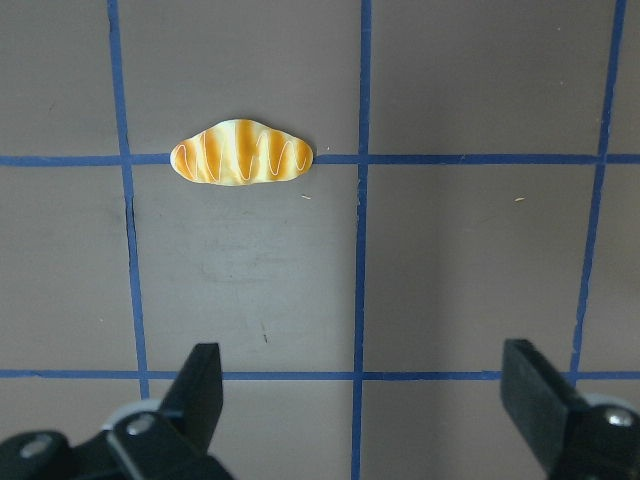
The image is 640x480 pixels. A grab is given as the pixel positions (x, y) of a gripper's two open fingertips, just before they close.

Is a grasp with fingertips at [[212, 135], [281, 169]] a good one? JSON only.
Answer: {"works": false, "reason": "too_narrow"}

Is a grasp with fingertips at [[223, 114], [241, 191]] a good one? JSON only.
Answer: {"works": true}

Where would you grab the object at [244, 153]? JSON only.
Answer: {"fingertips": [[241, 109], [247, 194]]}

